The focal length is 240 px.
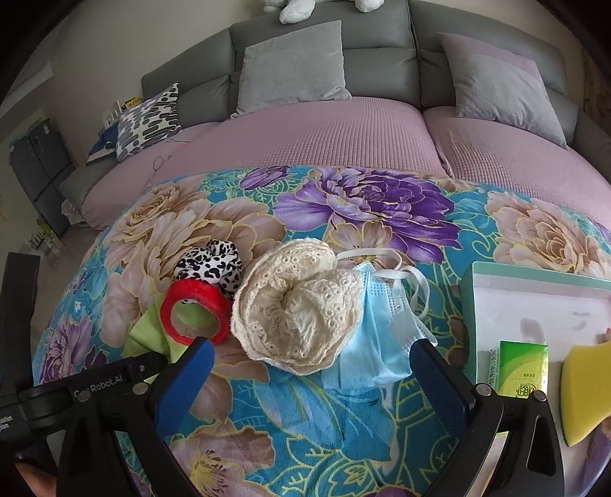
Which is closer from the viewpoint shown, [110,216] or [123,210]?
[123,210]

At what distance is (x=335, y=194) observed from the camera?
0.842 ft

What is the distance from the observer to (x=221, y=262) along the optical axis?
0.164 m

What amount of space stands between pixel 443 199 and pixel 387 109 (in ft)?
1.433

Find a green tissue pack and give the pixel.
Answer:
(521, 369)

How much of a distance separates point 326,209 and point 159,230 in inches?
9.16

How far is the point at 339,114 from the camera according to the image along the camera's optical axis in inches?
17.62

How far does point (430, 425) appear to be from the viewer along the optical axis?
0.353 ft

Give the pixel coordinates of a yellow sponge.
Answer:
(586,390)

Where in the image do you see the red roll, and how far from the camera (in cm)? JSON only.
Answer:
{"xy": [195, 314], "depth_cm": 16.8}

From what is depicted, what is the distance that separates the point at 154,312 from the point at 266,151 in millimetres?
339

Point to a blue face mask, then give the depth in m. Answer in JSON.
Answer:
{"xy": [382, 329], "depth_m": 0.133}

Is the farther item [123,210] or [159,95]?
[159,95]

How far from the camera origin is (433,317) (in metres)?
0.152

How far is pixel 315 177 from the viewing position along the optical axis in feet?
0.946

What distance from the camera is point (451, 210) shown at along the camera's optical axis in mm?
211

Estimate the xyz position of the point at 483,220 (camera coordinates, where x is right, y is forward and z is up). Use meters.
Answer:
(0.184, 0.195, 0.053)

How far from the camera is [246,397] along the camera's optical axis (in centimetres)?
14.0

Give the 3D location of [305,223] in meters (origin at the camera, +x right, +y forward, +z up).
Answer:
(-0.004, 0.236, 0.048)

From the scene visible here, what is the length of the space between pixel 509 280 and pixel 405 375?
0.382 ft

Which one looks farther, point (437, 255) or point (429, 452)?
point (437, 255)
